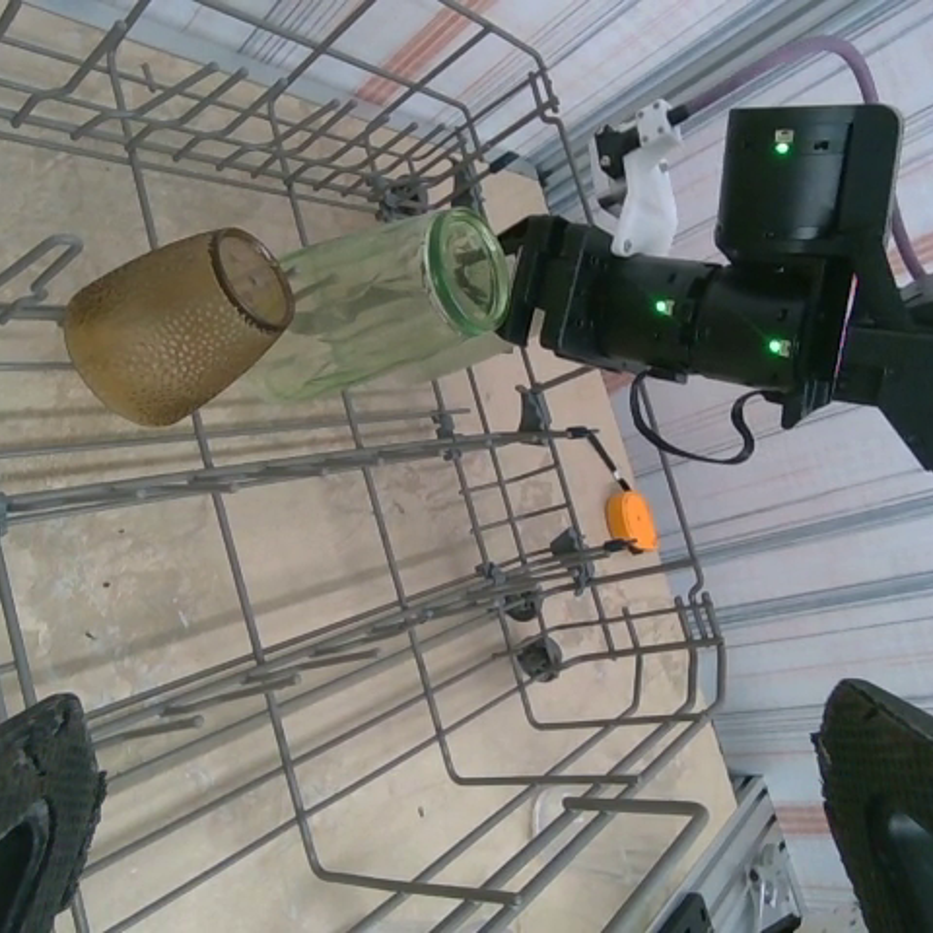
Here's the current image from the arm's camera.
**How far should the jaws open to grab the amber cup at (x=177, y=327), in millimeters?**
66 millimeters wide.

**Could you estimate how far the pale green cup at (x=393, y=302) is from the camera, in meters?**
0.350 meters.

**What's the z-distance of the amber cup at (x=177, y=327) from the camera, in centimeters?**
It's roughly 31.1 centimeters from the lens.

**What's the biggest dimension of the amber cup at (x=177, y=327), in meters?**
It's 0.099 meters long.

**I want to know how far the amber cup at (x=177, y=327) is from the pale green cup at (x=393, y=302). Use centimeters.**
Looks like 9.7 centimeters.

